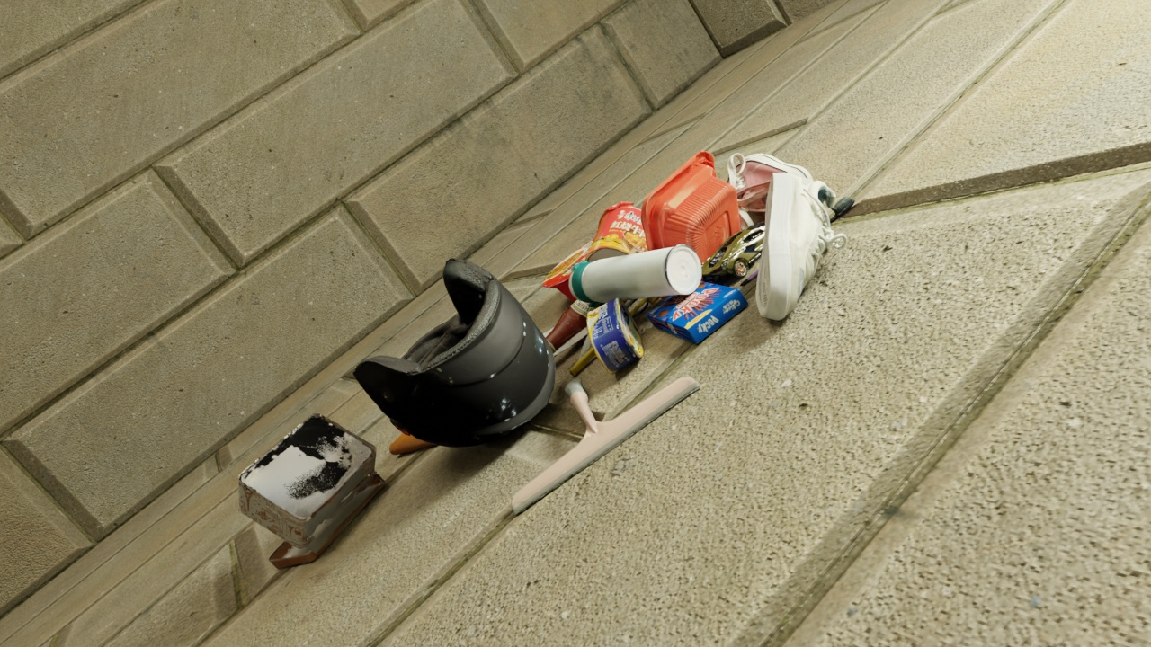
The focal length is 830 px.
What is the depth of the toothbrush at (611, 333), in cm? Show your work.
Edge pixels: (613, 300), (613, 373)
Actual size parallel to the image plane ≈ 10.8 cm
Size in pixels = 373 − 300 = 73 px
Distance from the camera = focal length × actual size ÷ size in pixels = 830 × 10.8 ÷ 73 = 122.8 cm
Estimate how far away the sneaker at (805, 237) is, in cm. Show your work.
Edge pixels: (796, 173), (776, 320)
Actual size parallel to the image plane ≈ 17.6 cm
Size in pixels = √((796 − 776)² + (320 − 173)²) = 148 px
Distance from the camera = focal length × actual size ÷ size in pixels = 830 × 17.6 ÷ 148 = 98.7 cm
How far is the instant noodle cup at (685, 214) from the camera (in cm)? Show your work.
Edge pixels: (649, 248), (728, 182)
Actual size parallel to the image plane ≈ 14.9 cm
Size in pixels = √((728 − 649)² + (248 − 182)²) = 103 px
Distance from the camera = focal length × actual size ÷ size in pixels = 830 × 14.9 ÷ 103 = 120.1 cm
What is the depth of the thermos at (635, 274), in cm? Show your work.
Edge pixels: (568, 282), (702, 268)
Actual size parallel to the image plane ≈ 19.1 cm
Size in pixels = √((702 − 568)² + (282 − 268)²) = 135 px
Distance from the camera = focal length × actual size ÷ size in pixels = 830 × 19.1 ÷ 135 = 117.4 cm
